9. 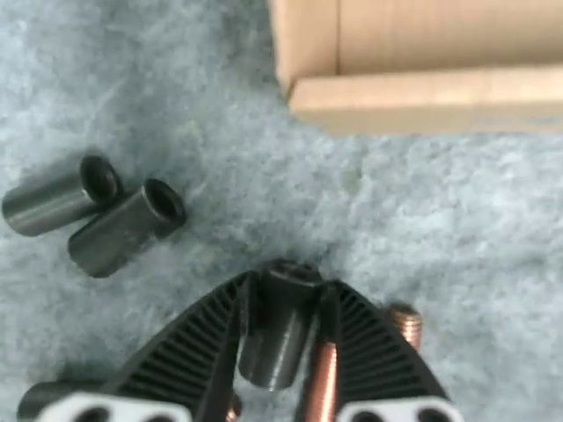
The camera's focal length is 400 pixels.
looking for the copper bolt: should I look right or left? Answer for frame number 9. right
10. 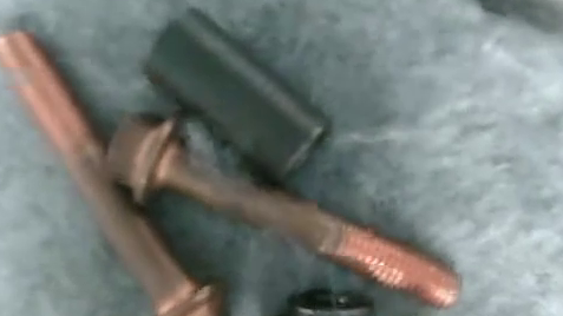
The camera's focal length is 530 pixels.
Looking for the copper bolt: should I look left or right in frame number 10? left
